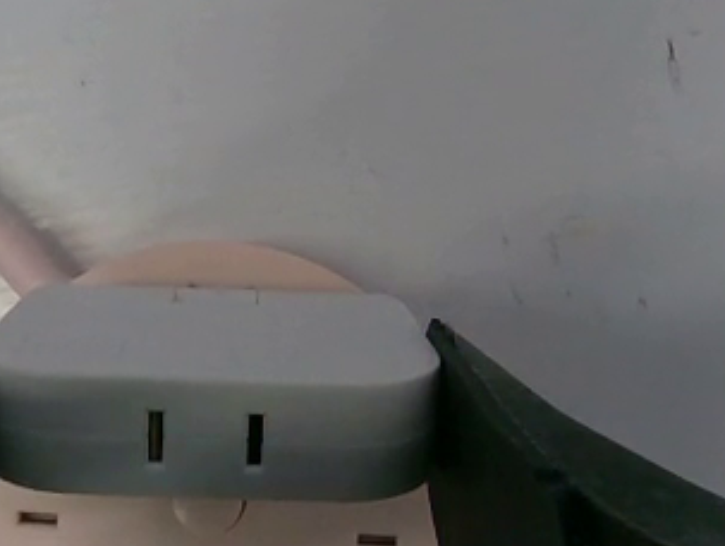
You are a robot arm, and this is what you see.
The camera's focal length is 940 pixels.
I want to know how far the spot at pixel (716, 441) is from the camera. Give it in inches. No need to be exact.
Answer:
9 in
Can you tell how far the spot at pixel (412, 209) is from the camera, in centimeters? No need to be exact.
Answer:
21 cm
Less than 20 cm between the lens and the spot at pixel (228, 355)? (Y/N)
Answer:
Y
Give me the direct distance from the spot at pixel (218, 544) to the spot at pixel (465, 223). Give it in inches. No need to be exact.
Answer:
3 in
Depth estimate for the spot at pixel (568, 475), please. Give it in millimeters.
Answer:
92 mm
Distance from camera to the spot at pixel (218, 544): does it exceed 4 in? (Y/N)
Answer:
Y
